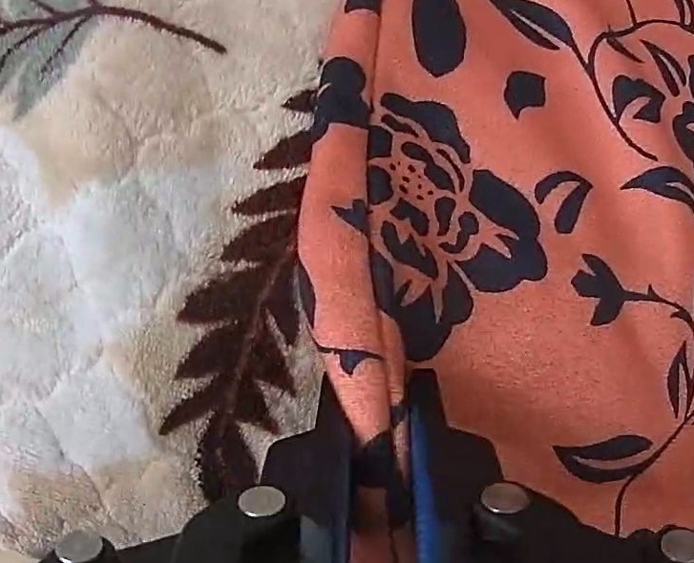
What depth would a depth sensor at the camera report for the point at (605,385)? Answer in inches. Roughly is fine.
6 inches

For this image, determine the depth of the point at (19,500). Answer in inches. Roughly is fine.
5 inches

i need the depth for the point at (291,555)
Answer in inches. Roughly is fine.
3 inches

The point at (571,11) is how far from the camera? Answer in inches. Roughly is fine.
7 inches

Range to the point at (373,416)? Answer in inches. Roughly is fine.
4 inches

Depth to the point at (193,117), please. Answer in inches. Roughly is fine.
5 inches

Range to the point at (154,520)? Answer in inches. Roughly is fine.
5 inches

